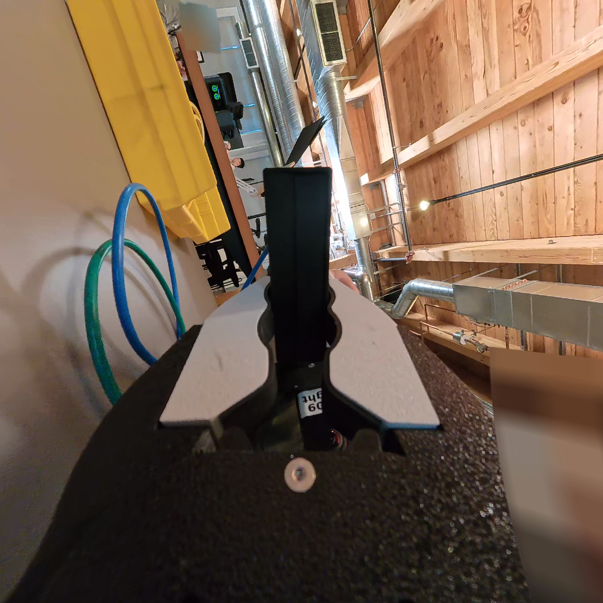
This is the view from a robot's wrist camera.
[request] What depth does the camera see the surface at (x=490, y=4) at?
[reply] 2.13 m
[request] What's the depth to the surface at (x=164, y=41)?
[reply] 0.32 m
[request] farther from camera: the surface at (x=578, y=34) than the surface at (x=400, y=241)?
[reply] No
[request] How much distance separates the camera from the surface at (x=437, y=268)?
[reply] 3.67 m
